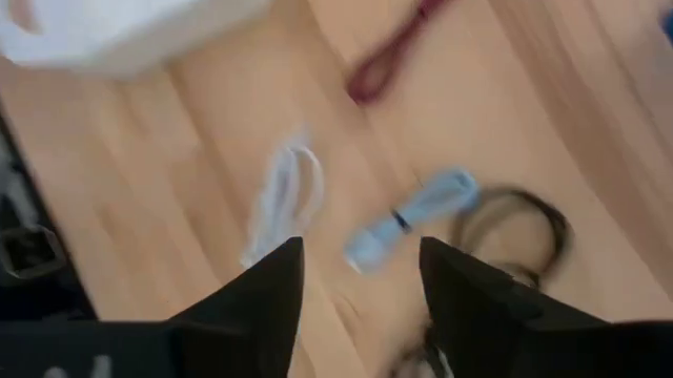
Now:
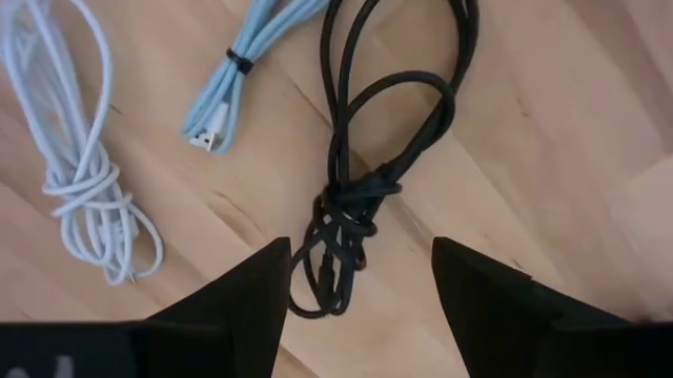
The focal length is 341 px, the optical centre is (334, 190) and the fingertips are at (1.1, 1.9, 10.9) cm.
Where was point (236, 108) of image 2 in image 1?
[386, 249]
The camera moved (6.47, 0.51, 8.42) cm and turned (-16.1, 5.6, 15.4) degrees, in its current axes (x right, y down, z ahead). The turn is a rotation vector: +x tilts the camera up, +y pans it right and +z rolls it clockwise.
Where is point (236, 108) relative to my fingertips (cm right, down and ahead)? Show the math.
Same point in image 1: (386, 249)
Lens distortion: small
Without the rotation = (386, 249) rotated by (16.1, -5.6, -15.4) degrees = (353, 142)
Disparity in x = 353 - 236 = 117 px
Pixels from centre = 353 - 334 = 19 px
Depth = (focal length * move right - pixels from centre * move ahead) / disparity = (341 * 6.47 - 19 * 8.42) / 117 = (2206.27 - 159.98) / 117 = 2046.29 / 117 = 17.5 cm
Right of the camera = (x - centre x) * depth / focal length = (236 - 334) * 17.5 / 341 = -5.0 cm
Down from the camera = (y - centre y) * depth / focal length = (108 - 190) * 17.5 / 341 = -4.2 cm
Offset = (right, down, depth) - fingertips = (-5.0, -4.2, 17.5) - (1.1, 1.9, 10.9) = (-6.1, -6.1, 6.6) cm
Between the fingers? no
